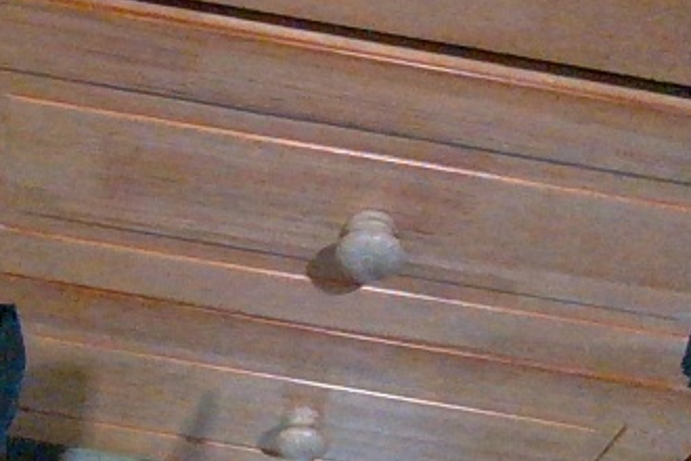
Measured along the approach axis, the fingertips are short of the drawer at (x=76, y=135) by seventeen centimetres.
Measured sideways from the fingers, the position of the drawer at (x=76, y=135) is eight centimetres left.
